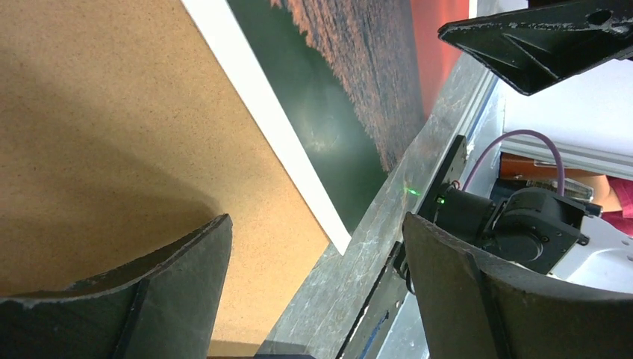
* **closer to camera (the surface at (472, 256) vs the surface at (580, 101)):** surface at (472, 256)
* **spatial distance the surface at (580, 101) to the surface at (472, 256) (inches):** 23.9
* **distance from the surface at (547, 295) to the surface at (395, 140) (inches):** 9.1
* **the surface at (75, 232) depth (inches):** 4.2
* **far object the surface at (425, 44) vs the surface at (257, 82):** surface at (425, 44)
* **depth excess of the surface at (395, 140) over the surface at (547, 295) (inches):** 8.8
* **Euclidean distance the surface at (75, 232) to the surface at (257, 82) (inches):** 3.6
